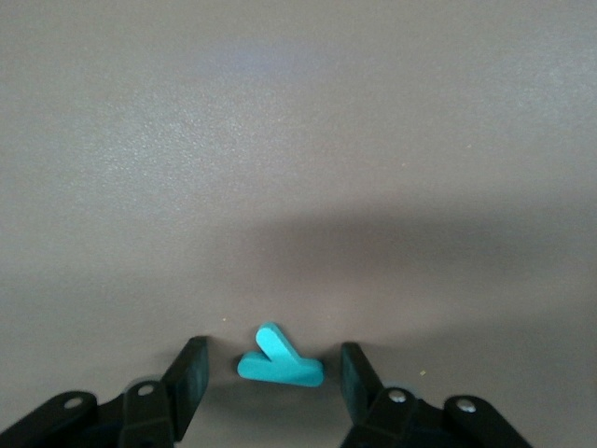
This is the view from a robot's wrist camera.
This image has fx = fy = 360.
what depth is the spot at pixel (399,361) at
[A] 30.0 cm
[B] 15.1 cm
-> B
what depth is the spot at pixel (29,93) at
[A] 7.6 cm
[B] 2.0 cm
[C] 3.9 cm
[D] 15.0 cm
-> D
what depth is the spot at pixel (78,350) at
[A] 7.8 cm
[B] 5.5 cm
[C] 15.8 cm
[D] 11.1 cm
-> C
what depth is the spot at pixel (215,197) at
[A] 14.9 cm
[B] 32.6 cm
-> A
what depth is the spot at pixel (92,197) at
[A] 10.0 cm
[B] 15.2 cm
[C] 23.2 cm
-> B
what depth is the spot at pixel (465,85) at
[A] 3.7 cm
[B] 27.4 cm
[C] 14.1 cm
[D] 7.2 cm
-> C
